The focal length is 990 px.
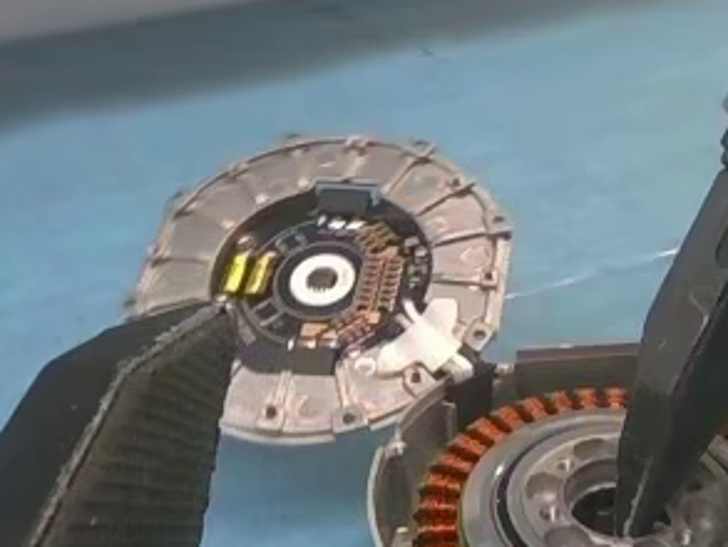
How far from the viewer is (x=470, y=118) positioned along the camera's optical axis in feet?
1.497

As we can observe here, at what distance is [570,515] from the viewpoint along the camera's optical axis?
182mm

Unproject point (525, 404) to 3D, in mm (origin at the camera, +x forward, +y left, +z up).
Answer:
(212, -36, -28)

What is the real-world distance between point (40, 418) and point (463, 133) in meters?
0.378

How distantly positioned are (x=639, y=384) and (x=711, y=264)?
0.086 ft

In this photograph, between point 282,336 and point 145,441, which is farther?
point 282,336

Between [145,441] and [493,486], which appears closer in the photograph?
[145,441]

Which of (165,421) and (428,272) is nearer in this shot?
(165,421)

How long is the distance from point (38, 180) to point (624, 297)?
0.265m

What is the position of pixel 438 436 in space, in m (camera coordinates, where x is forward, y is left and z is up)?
(0.214, -0.017, -0.036)

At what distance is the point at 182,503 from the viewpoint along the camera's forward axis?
3.56 inches

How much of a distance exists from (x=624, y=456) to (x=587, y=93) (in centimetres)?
32.2

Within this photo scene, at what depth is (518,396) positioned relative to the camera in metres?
0.219

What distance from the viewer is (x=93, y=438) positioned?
2.95 inches

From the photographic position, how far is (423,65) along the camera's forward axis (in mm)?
532

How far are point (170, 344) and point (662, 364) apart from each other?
0.370ft

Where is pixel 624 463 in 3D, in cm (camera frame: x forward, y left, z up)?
(18.1, -4.9, -3.6)

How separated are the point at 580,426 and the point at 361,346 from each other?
0.060m

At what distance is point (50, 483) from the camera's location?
2.77 inches

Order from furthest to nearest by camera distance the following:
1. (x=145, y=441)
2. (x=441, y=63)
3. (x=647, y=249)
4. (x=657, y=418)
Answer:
(x=441, y=63) → (x=647, y=249) → (x=657, y=418) → (x=145, y=441)

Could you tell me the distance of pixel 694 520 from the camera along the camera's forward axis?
177 mm

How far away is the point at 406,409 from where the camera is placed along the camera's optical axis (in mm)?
219

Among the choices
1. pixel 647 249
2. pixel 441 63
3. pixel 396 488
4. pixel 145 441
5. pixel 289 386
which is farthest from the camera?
pixel 441 63
